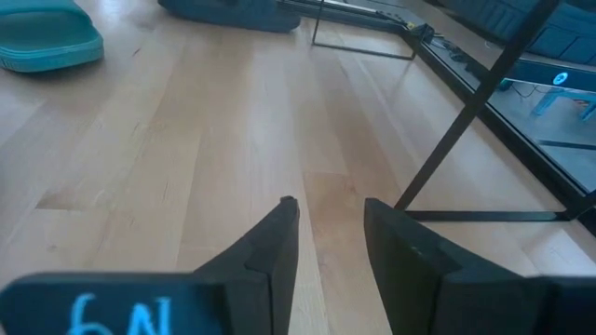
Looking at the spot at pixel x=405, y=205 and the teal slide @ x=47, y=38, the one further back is the teal slide @ x=47, y=38.
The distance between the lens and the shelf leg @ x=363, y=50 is 55.6 centimetres.
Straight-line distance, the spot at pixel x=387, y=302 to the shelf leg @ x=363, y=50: 54.6 centimetres.
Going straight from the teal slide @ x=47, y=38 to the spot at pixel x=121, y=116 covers 12.0 centimetres.
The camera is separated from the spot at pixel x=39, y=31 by 30.1 centimetres.
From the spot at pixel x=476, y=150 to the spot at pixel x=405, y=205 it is 18.5 centimetres.
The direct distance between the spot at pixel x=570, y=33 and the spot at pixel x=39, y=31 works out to 43.9 centimetres.
